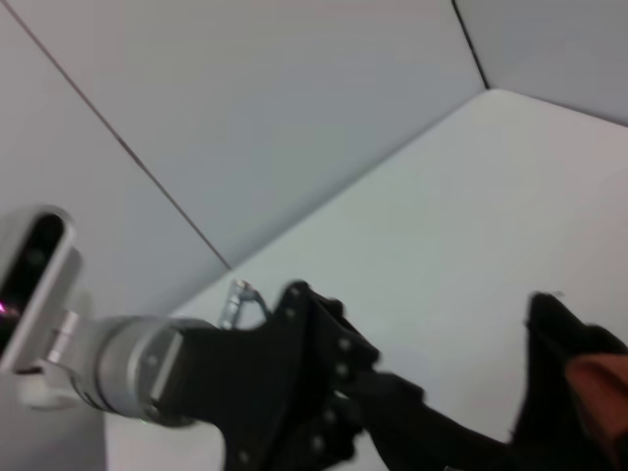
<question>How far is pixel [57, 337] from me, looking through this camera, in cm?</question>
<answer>31.8 centimeters or so.</answer>
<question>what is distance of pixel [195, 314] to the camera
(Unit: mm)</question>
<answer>Roughly 697 millimeters from the viewpoint.</answer>
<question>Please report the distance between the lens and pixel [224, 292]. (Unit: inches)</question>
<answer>Maybe 27.7 inches.</answer>
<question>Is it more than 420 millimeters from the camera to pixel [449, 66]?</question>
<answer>yes</answer>
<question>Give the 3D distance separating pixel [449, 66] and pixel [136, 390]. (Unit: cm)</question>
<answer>Approximately 61.6 centimeters.</answer>
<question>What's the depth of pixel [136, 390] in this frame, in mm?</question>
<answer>It's about 286 millimeters away.</answer>
